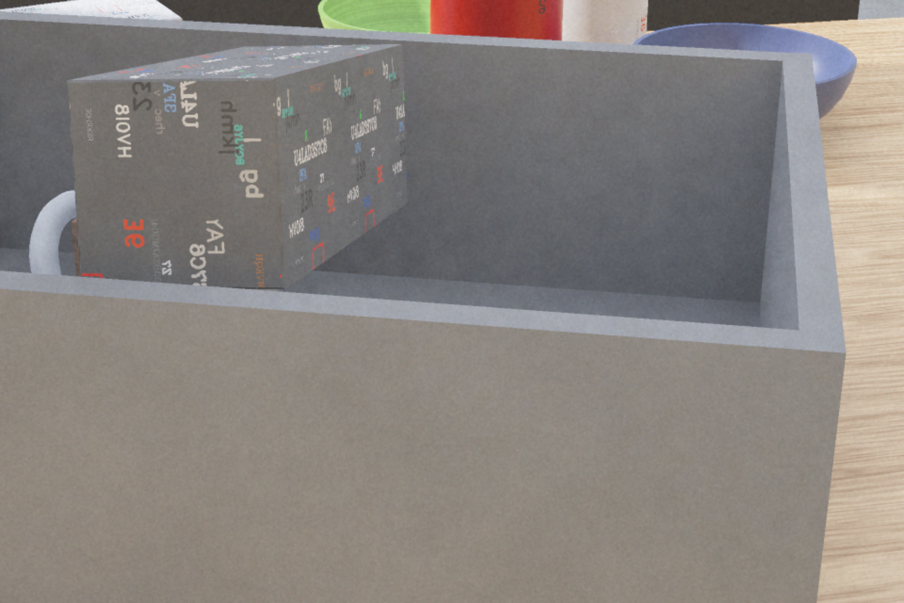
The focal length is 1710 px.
Query: Can you tell me which is farther away, the surface at (x=210, y=224) or the surface at (x=891, y=31)?
Result: the surface at (x=891, y=31)
Query: Can you tell me which is farther away, the surface at (x=858, y=71) or the surface at (x=791, y=581)?
Result: the surface at (x=858, y=71)
Query: Can you tell me which is farther away, the box @ (x=236, y=163) or the surface at (x=422, y=225)?
Result: the surface at (x=422, y=225)
Query: Can you tell me which is farther away, the surface at (x=687, y=392) or the surface at (x=525, y=203)?
Result: the surface at (x=525, y=203)
Query: I want to know how far the box @ (x=236, y=163) is from the surface at (x=891, y=31).
Result: 80.4 cm
